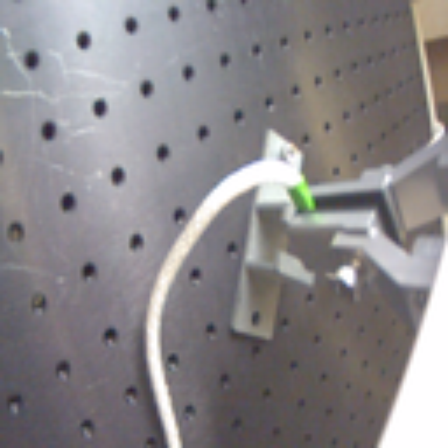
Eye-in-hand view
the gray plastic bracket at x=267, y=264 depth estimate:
18.9 cm
